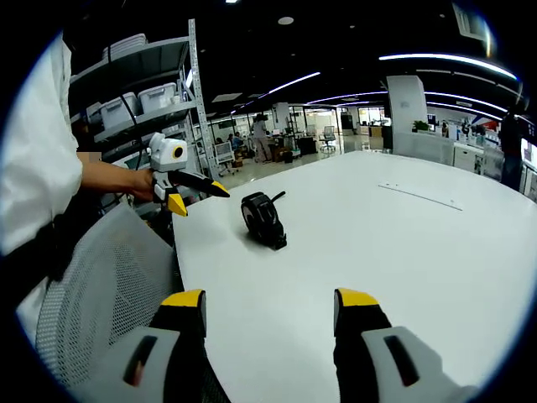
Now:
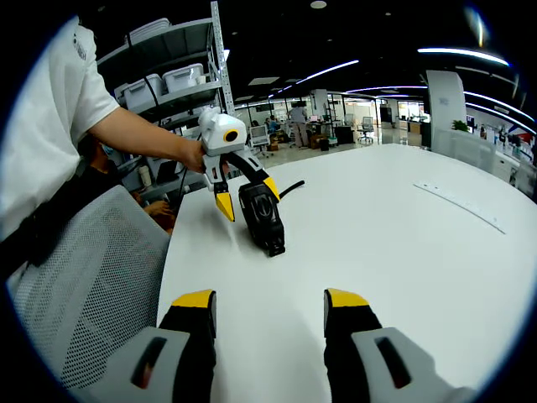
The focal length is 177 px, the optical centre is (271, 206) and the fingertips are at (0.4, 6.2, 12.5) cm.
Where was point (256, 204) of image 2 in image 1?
[261, 209]
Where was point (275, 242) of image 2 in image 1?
[278, 238]
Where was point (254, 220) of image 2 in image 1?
[260, 222]
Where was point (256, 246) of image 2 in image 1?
[261, 244]
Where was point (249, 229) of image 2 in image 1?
[252, 232]
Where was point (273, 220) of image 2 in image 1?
[274, 222]
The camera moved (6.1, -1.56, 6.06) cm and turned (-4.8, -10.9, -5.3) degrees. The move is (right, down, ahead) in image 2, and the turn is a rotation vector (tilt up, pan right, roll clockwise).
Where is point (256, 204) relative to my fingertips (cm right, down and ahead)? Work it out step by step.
Match in image 1: (261, 209)
Lens distortion: small
Corrected for the turn = (261, 209) rotated by (4.8, 10.9, 5.3) degrees = (295, 195)
Parallax in x = 295 − 256 = 39 px
Pixels from centre = 295 − 271 = 24 px
Depth = (focal length × move right − pixels from centre × move ahead) / parallax = (177 × 6.1 − 24 × 6.06) / 39 = (1079.7 − 145.44) / 39 = 934.26 / 39 = 24.0 cm
Right of the camera = (x − centre x) × depth / focal length = (256 − 271) × 24.0 / 177 = -2.0 cm
Down from the camera = (y − centre y) × depth / focal length = (204 − 206) × 24.0 / 177 = -0.3 cm
From the fingertips = (right, down, depth) − fingertips = (-2.0, -0.3, 24.0) − (0.4, 6.2, 12.5) = (-2.4, -6.5, 11.5) cm
Between the fingers? no
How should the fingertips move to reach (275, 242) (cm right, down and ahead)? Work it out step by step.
Match in image 1: (278, 238)
Lens distortion: small
Corrected for the turn = (278, 238) rotated by (4.8, 10.9, 5.3) degrees = (310, 226)
Parallax in x = 310 − 275 = 35 px
Pixels from centre = 310 − 271 = 39 px
Depth = (focal length × move right − pixels from centre × move ahead) / parallax = (177 × 6.1 − 39 × 6.06) / 35 = (1079.7 − 236.34) / 35 = 843.36 / 35 = 24.1 cm
Right of the camera = (x − centre x) × depth / focal length = (275 − 271) × 24.1 / 177 = 0.5 cm
Down from the camera = (y − centre y) × depth / focal length = (242 − 206) × 24.1 / 177 = 4.9 cm
From the fingertips = (right, down, depth) − fingertips = (0.5, 4.9, 24.1) − (0.4, 6.2, 12.5) = (0.1, -1.3, 11.6) cm
Between the fingers? no
